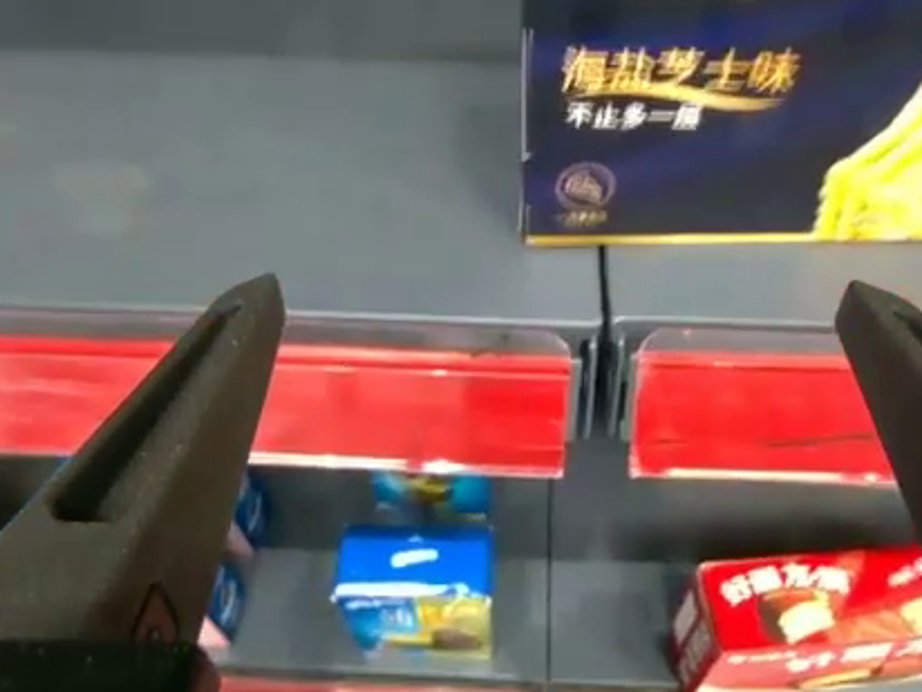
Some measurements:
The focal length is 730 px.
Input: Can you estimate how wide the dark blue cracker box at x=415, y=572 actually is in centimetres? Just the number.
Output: 9
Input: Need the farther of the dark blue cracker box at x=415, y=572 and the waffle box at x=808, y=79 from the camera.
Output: dark blue cracker box
